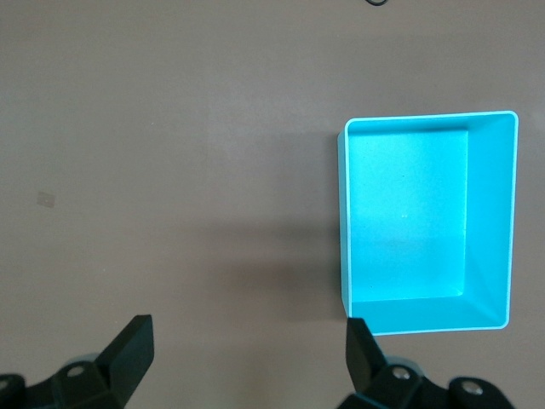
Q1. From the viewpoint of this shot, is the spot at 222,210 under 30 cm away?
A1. no

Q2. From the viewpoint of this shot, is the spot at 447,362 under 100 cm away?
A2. yes

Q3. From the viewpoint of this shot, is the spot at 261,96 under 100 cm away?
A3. yes

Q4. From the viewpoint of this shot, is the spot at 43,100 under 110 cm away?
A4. yes

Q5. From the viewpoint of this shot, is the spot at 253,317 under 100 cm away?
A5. yes

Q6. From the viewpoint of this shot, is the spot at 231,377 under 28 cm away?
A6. no

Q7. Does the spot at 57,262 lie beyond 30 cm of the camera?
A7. yes

